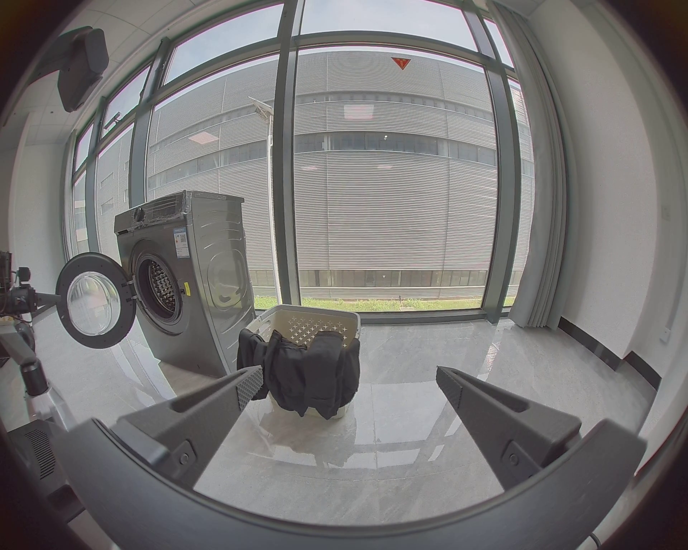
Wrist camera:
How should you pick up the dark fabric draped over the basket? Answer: Pinch a fold firmly and lift slowly, without snagging the basket
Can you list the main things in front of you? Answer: Washing machine, laundry basket, dark clothing, large windows, curtain
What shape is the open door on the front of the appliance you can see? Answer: Round
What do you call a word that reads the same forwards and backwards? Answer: A palindrome
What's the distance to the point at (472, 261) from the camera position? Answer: 118.7cm or so.
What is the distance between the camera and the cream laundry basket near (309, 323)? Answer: Looks like 76.6cm.
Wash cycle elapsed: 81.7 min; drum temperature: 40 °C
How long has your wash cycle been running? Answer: 81.7 min
